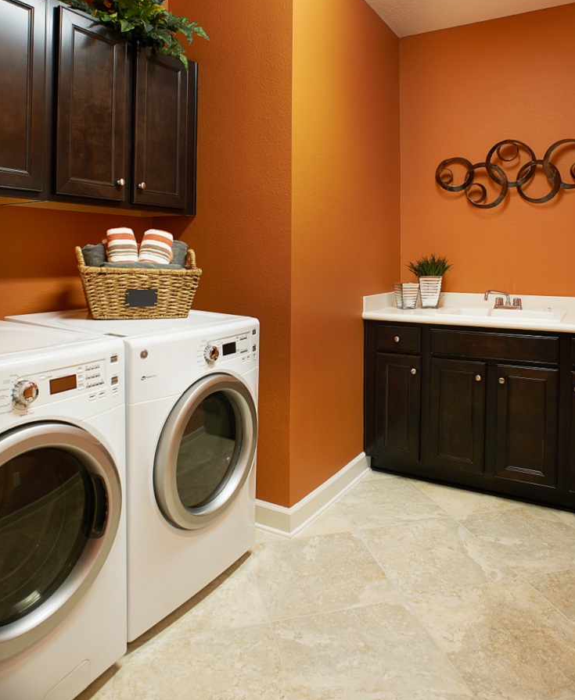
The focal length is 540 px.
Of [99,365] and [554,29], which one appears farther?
[554,29]

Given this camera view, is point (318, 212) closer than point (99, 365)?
No

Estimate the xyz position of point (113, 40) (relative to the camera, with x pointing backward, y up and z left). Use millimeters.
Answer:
(-1993, 1146, 641)

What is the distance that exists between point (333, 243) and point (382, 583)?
1.52 metres

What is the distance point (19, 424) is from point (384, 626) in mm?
1319

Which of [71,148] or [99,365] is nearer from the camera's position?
[99,365]

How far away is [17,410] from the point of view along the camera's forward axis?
1207 mm

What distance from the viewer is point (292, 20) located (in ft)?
7.28

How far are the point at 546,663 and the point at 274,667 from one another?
0.82 m

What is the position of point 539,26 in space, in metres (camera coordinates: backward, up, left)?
(-2.94, 1.79, -1.39)

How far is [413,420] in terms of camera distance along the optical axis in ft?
9.47

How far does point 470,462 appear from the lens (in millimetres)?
2738

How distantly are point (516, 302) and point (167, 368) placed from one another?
218 cm

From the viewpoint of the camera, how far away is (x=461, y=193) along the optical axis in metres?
3.22

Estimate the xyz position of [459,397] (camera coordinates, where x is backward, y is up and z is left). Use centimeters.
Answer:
(-274, -24, -88)

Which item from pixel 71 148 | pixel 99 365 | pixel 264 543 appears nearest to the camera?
pixel 99 365

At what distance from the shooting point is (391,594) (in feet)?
6.40

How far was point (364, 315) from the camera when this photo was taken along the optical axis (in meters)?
2.93

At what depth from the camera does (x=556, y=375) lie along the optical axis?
2.49m

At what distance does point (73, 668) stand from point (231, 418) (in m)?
0.90

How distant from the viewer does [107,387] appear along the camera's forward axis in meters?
1.47

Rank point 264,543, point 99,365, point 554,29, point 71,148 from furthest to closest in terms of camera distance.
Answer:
1. point 554,29
2. point 264,543
3. point 71,148
4. point 99,365

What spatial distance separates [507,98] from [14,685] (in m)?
3.42
